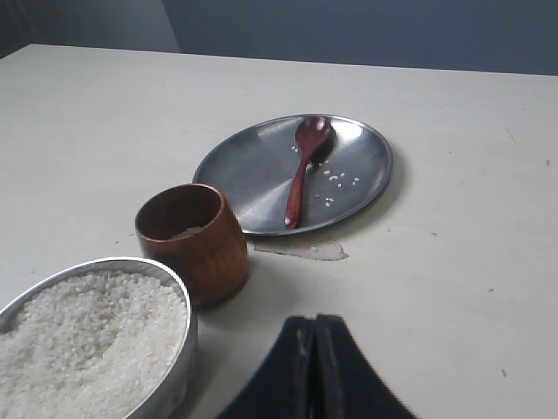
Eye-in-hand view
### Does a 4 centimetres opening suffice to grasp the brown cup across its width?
no

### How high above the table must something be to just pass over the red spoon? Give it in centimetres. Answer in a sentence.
Its top is 2 centimetres up.

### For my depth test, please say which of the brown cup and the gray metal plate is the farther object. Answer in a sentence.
The gray metal plate is the more distant one.

